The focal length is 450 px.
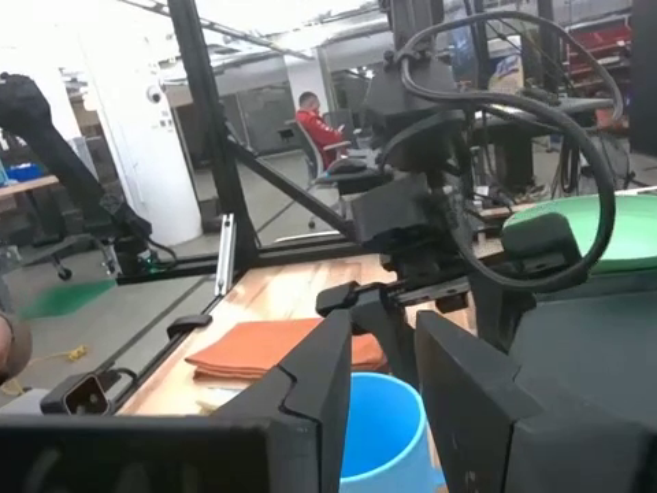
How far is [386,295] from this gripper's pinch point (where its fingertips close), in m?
0.218

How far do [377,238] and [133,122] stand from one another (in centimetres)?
388.4

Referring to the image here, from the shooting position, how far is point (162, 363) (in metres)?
0.546

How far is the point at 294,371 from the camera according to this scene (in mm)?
72

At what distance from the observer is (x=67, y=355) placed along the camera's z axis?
267.0cm

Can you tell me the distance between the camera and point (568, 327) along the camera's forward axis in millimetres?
433

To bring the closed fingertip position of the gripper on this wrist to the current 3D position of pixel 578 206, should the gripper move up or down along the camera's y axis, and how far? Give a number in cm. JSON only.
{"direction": "up", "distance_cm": 8.3}

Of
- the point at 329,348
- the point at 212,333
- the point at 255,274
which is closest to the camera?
the point at 329,348

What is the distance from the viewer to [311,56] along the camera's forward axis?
4.186 metres

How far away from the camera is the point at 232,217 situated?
789 millimetres

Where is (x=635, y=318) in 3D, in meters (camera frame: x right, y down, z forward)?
(0.302, 0.071, 0.425)

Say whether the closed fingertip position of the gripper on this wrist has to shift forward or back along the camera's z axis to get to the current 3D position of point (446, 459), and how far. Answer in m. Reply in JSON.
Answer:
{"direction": "back", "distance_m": 0.025}

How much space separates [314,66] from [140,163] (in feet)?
5.962

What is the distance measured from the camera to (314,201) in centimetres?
77.6

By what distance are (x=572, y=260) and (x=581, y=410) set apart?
23.9 cm

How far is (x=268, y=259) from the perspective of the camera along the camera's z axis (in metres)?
0.824

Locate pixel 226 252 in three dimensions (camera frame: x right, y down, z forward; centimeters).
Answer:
(-17.4, 1.1, 76.7)

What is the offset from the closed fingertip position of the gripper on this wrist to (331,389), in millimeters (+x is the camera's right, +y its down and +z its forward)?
(-13, 3, -42)

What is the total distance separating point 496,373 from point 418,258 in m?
0.241

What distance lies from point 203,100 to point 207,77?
0.038 metres

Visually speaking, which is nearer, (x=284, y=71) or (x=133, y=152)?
(x=133, y=152)

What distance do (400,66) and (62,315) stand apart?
12.249 feet

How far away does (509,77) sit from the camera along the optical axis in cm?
138.5

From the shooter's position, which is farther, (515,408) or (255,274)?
(255,274)

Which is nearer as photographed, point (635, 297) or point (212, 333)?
point (635, 297)

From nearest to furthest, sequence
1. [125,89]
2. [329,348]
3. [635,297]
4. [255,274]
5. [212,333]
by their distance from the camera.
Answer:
[329,348], [635,297], [212,333], [255,274], [125,89]

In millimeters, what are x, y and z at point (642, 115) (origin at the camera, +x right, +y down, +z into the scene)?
(2949, -1228, 4051)
